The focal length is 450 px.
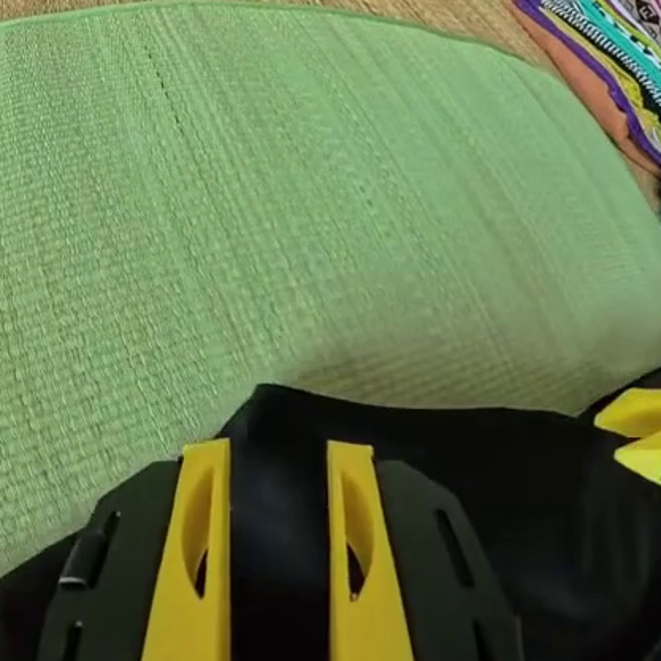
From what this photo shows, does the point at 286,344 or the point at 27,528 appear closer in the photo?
the point at 27,528

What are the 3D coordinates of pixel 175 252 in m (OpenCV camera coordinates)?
(-0.088, -0.048, 0.251)

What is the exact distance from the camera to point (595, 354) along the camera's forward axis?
388 mm

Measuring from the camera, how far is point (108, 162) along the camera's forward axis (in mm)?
260

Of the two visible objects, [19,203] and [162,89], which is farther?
[162,89]

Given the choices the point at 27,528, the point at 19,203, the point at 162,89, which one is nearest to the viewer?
the point at 27,528

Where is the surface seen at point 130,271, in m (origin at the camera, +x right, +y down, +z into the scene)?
(-0.108, -0.037, 0.235)

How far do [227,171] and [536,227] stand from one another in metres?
0.296

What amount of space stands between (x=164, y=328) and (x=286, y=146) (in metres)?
0.172

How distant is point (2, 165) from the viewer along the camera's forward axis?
0.231 m

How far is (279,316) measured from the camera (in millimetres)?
262

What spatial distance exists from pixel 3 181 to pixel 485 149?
41.8 centimetres

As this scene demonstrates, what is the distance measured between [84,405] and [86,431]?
0.014m

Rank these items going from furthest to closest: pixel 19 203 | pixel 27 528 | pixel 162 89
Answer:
pixel 162 89, pixel 19 203, pixel 27 528

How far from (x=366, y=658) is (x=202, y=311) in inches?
8.25

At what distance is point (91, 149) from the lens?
259mm

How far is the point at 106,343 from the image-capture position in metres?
0.214

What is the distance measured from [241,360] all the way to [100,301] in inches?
3.27

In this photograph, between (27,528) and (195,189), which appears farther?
(195,189)

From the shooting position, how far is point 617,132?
2.105 feet

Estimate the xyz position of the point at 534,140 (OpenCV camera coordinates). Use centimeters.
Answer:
(24.6, -24.3, 50.8)

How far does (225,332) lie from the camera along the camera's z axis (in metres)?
0.243

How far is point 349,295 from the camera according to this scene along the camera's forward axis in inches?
11.39
